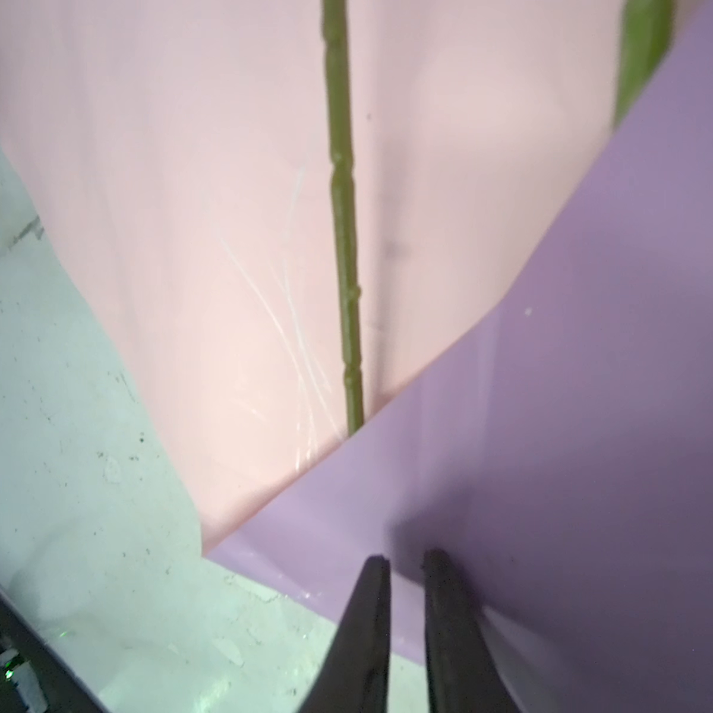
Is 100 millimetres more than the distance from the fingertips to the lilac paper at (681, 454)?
Yes
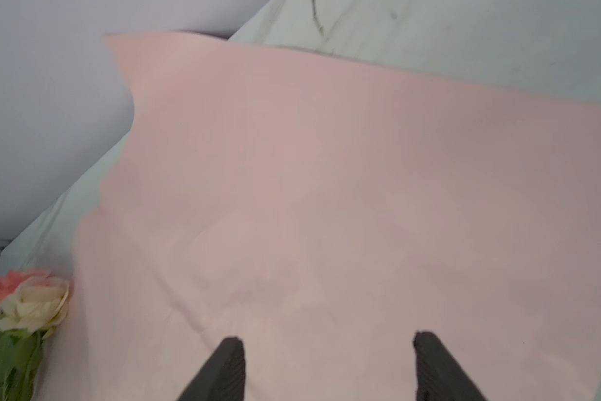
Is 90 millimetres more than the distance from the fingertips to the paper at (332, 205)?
No
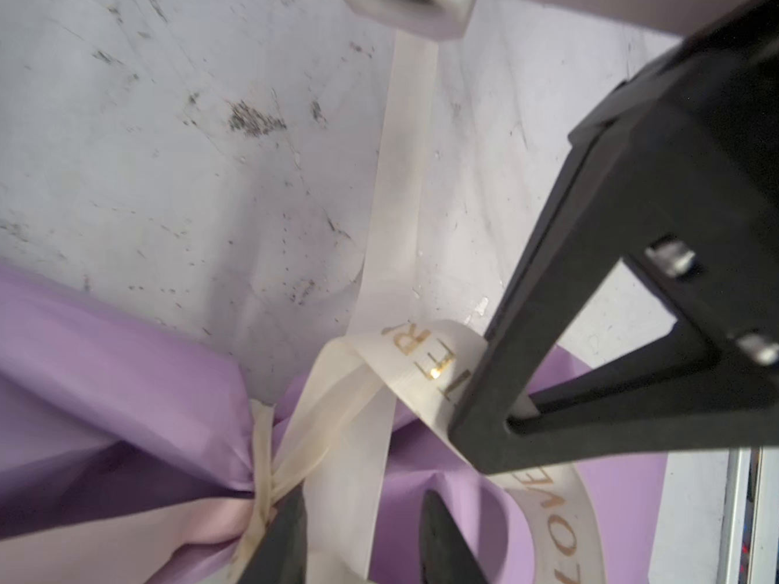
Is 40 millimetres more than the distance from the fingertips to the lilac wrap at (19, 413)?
No
